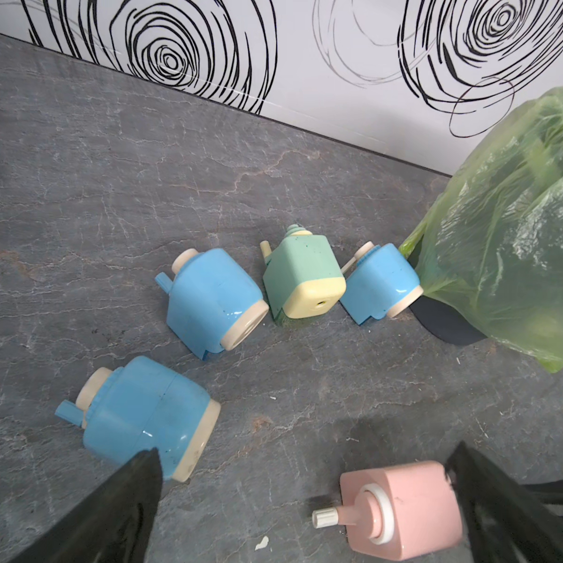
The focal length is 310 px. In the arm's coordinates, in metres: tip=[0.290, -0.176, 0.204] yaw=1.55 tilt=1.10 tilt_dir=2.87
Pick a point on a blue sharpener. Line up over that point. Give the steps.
Blue sharpener: pixel (145, 414)
Spot straight below the gripper: (194, 486)
Offset right in the picture ~ -0.047 m
Offset up in the picture ~ 0.030 m
Picture right, in the arm's axes = (cos(yaw), sin(yaw)) = (cos(1.55), sin(1.55)) = (0.021, 1.000)
Picture up, in the arm's axes = (-sin(yaw), cos(yaw)) = (-1.000, 0.021)
Move = offset right * picture right + offset up * picture up = -0.047 * (0.021, 1.000) + 0.030 * (-1.000, 0.021) = (-0.031, -0.046) m
Target = tip + move = (0.290, -0.176) + (-0.031, -0.046) = (0.259, -0.222) m
Length of the move = sqrt((-0.031)**2 + (-0.046)**2) = 0.055 m
Lined up before moving (within 0.02 m)? 0.055 >= 0.02, so no
